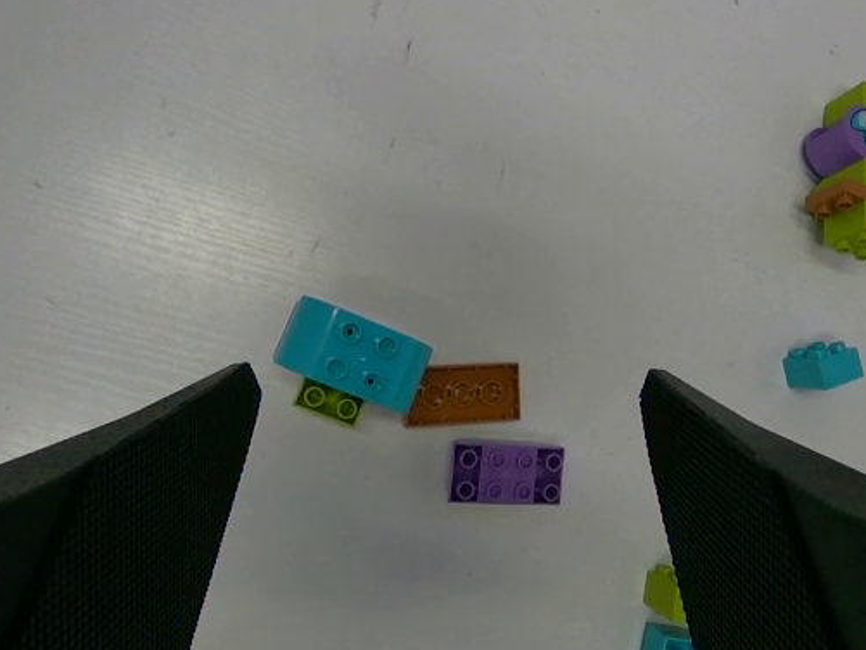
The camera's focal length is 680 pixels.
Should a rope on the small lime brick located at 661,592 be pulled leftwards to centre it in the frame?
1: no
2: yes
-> 2
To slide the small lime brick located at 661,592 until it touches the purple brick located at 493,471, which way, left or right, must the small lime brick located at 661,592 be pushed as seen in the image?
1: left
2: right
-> 1
